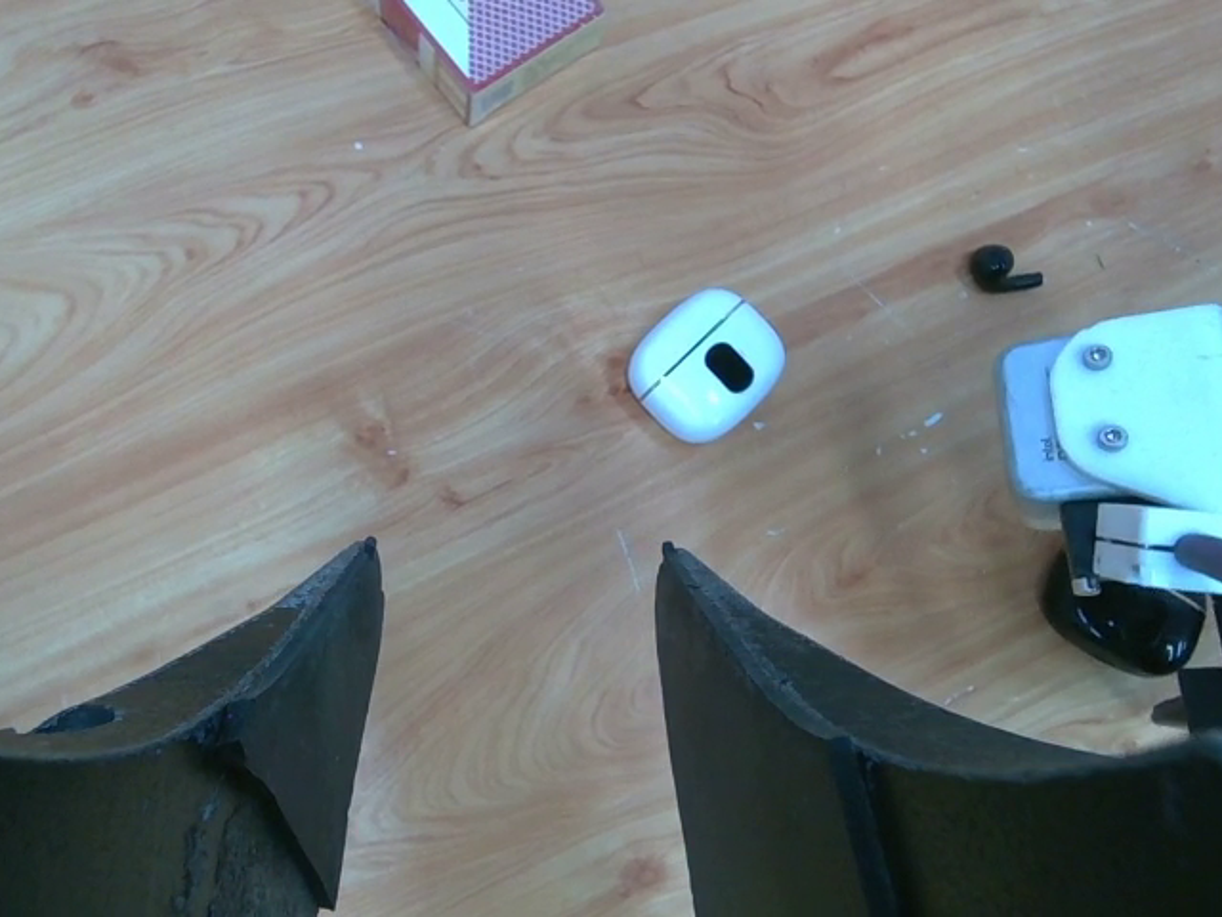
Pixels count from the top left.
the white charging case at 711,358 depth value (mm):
285
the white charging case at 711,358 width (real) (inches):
2
